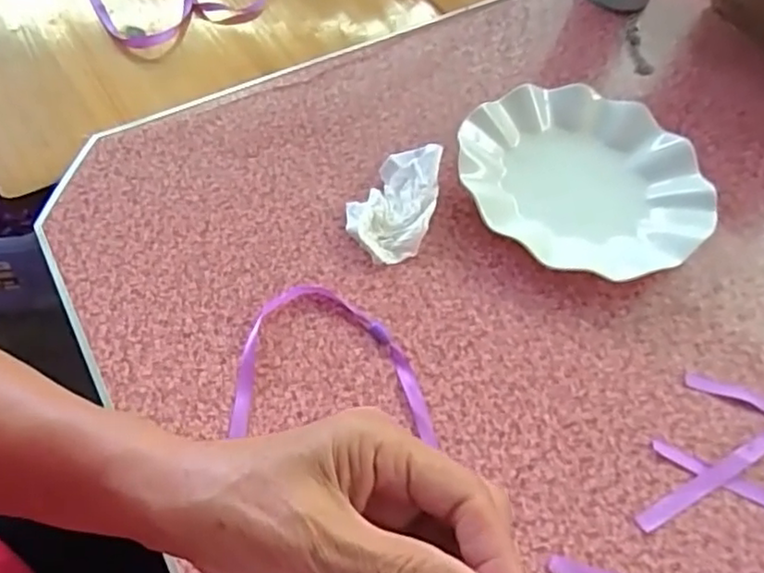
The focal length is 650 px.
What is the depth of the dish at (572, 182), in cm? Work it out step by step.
Edges: (462, 186), (714, 187)
Real size ≈ 19.9 cm
Size in pixels = √((714 − 462)² + (187 − 186)²) = 252 px
Distance from the camera = focal length × real size ÷ size in pixels = 650 × 19.9 ÷ 252 = 51.3 cm
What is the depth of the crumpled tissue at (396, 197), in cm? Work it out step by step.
Edges: (442, 146), (358, 242)
Real size ≈ 9.7 cm
Size in pixels = √((442 − 358)² + (242 − 146)²) = 128 px
Distance from the camera = focal length × real size ÷ size in pixels = 650 × 9.7 ÷ 128 = 49.3 cm
